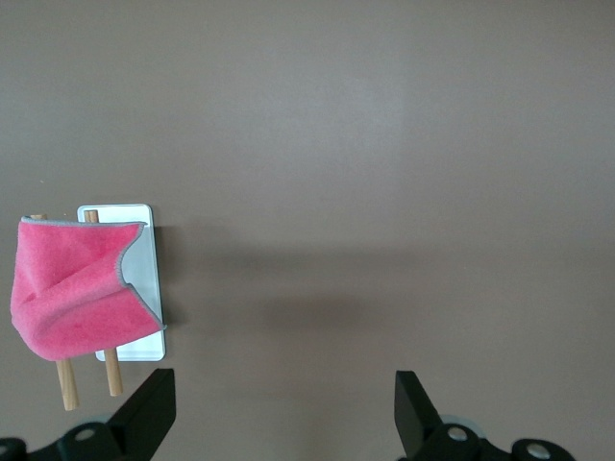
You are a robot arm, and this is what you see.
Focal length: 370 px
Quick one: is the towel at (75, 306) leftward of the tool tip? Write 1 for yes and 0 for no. 1
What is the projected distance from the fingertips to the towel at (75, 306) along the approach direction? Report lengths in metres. 0.260 m
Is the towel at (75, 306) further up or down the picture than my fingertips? up
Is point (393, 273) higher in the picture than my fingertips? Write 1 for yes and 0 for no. 1
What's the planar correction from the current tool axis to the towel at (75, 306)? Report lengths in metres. 0.263 m to the left and 0.045 m down
